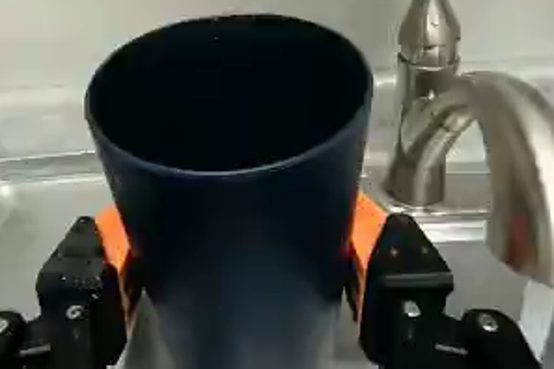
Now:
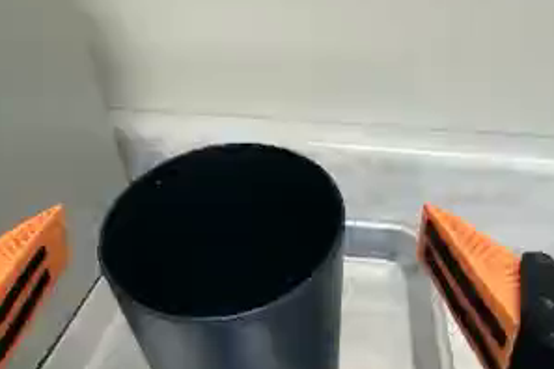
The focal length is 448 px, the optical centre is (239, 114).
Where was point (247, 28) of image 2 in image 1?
[30, 26]
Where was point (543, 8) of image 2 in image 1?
[199, 1]
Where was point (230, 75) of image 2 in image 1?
[27, 59]
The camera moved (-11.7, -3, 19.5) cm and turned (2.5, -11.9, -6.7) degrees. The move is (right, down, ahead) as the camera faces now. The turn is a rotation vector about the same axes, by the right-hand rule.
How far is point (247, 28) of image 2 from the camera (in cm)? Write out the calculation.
Same point in image 1: (30, 26)
Lens distortion: small
Without the rotation = (30, 26) rotated by (-2.5, 11.9, 6.7) degrees = (145, 35)
Shift in x = 145 - 247 = -102 px
Pixels from centre = 145 - 239 = -94 px
Depth = (focal length * move right - pixels from centre * move ahead) / shift = (448 * (-11.7) - (-94) * 19.5) / (-102) = (-5241.6 - (-1833)) / (-102) = -3408.6 / (-102) = 33.4 cm
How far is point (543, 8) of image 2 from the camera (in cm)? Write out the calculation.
Same point in image 1: (199, 1)
Lens distortion: small
Without the rotation = (199, 1) rotated by (-2.5, 11.9, 6.7) degrees = (304, 23)
Shift in x = 304 - 543 = -239 px
Pixels from centre = 304 - 239 = 65 px
Depth = (focal length * move right - pixels from centre * move ahead) / shift = (448 * (-11.7) - 65 * 19.5) / (-239) = (-5241.6 - 1267.5) / (-239) = -6509.1 / (-239) = 27.2 cm
